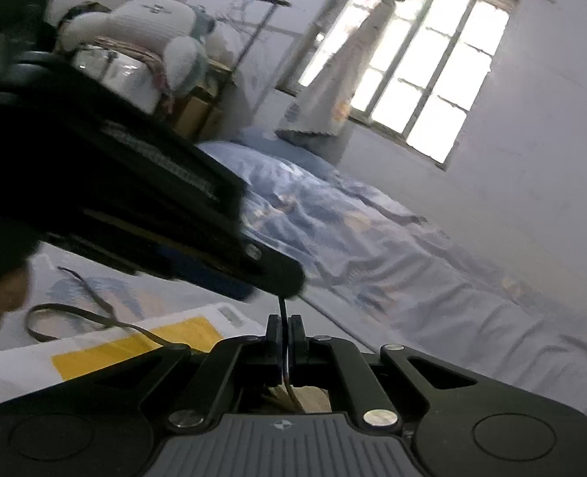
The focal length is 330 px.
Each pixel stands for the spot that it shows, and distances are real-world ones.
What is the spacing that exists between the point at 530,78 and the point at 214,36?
162.9cm

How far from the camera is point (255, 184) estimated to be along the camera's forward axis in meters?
1.117

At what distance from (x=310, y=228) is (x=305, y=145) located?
0.713 m

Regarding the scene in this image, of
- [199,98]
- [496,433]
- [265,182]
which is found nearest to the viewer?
[496,433]

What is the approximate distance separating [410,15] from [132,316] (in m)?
1.840

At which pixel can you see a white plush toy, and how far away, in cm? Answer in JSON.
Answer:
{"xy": [154, 33], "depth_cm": 113.9}

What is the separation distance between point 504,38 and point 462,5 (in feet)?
1.191

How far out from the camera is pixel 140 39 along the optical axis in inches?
44.57

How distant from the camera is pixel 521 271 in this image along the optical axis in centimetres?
113.3

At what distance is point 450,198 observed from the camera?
1.278 meters

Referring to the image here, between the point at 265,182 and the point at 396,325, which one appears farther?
the point at 265,182

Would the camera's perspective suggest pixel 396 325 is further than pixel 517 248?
No

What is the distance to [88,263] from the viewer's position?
14.04 inches

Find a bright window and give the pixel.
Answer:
[428, 77]

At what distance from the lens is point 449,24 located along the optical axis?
135.2 centimetres

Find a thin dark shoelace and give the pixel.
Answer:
(283,307)

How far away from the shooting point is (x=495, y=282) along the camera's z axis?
98.6 cm

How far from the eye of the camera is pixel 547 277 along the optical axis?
3.545 ft

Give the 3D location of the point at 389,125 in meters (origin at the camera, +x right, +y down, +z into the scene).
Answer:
(0.470, -0.548, 1.497)

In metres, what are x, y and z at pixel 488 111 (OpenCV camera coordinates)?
(0.870, -0.567, 1.211)
